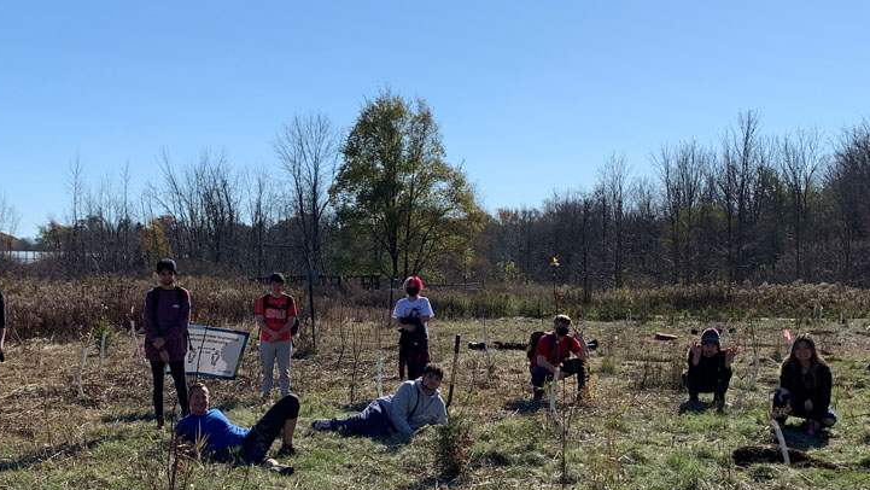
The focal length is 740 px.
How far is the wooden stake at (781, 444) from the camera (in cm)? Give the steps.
Endpoints: (774, 419), (788, 465)
Actual size: about 37.9 cm
Apparent size = sqrt((788 - 774)^2 + (465 - 419)^2) = 48 px
Depth = focal length * actual size / apparent size = 740 * 37.9 / 48 = 584.3 cm
